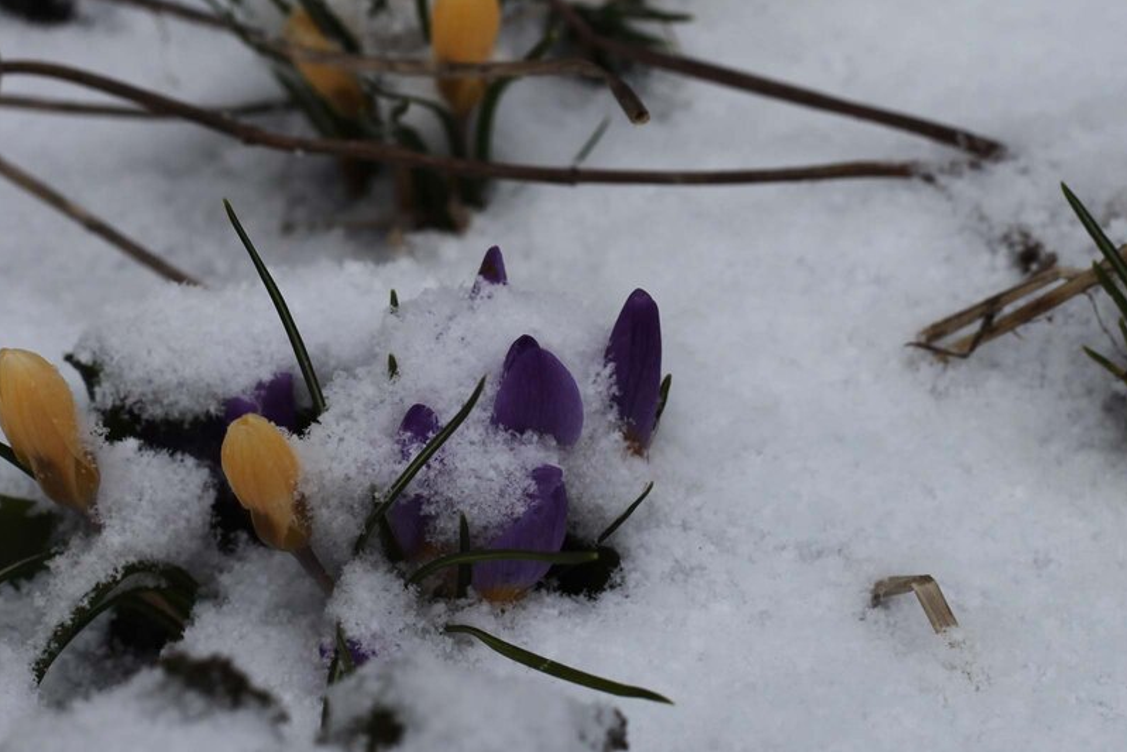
The distance between the lens and the cluster of purple crocuses located at (515, 412) is 39.7 centimeters.
Judging by eye, the narrow green leaf located at (557, 666) is 36.3 centimeters from the camera.
Of the two objects, the yellow crocus bud located at (44, 426) and the cluster of purple crocuses located at (515, 412), the larger is the cluster of purple crocuses.
